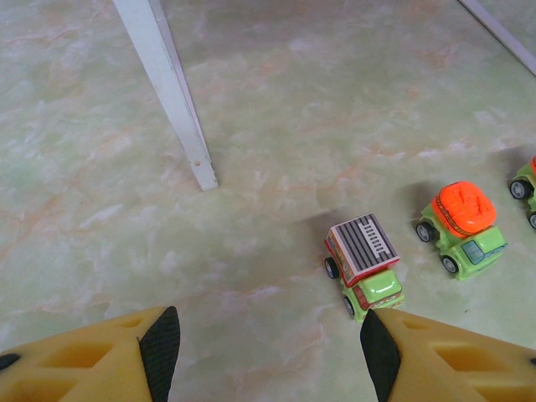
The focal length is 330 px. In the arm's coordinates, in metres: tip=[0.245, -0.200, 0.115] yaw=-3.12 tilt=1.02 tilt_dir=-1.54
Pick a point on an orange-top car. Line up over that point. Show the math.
Orange-top car: pixel (462, 226)
Going straight down, the gripper lands at: (275, 343)
Error right in the image ≈ 0.101 m
Error up in the image ≈ 0.055 m
Image right, in the arm's axes = (cos(yaw), sin(yaw)) = (cos(-3.12), sin(-3.12)) = (-1.000, -0.022)
Image up, in the arm's axes = (-sin(yaw), cos(yaw)) = (0.022, -1.000)
Move = error right × image right + error up × image up = 0.101 × (-1.000, -0.022) + 0.055 × (0.022, -1.000) = (-0.100, -0.057) m
Target = tip + move = (0.245, -0.200) + (-0.100, -0.057) = (0.145, -0.257) m
Length of the move = √((-0.100)² + (-0.057)²) = 0.115 m
Lined up before the move (within 0.02 m)? 0.115 ≥ 0.02, so no
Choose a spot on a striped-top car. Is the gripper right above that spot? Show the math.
Striped-top car: pixel (365, 264)
Going straight down, the gripper lands at: (275, 343)
Error right in the image ≈ 0.046 m
Error up in the image ≈ 0.033 m
Image right, in the arm's axes = (cos(yaw), sin(yaw)) = (cos(-3.12), sin(-3.12)) = (-1.000, -0.022)
Image up, in the arm's axes = (-sin(yaw), cos(yaw)) = (0.022, -1.000)
Move = error right × image right + error up × image up = 0.046 × (-1.000, -0.022) + 0.033 × (0.022, -1.000) = (-0.045, -0.034) m
Target = tip + move = (0.245, -0.200) + (-0.045, -0.034) = (0.200, -0.234) m
Length of the move = √((-0.045)² + (-0.034)²) = 0.056 m
Lined up (within 0.02 m)? 0.056 ≥ 0.02, so no
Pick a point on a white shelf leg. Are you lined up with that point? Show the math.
White shelf leg: pixel (167, 84)
Going straight down, the gripper lands at: (275, 343)
Error right in the image ≈ -0.048 m
Error up in the image ≈ 0.095 m
Image right, in the arm's axes = (cos(yaw), sin(yaw)) = (cos(-3.12), sin(-3.12)) = (-1.000, -0.022)
Image up, in the arm's axes = (-sin(yaw), cos(yaw)) = (0.022, -1.000)
Move = error right × image right + error up × image up = -0.048 × (-1.000, -0.022) + 0.095 × (0.022, -1.000) = (0.050, -0.094) m
Target = tip + move = (0.245, -0.200) + (0.050, -0.094) = (0.295, -0.294) m
Length of the move = √(0.050² + (-0.094)²) = 0.106 m
Lined up (within 0.02 m)? 0.106 ≥ 0.02, so no
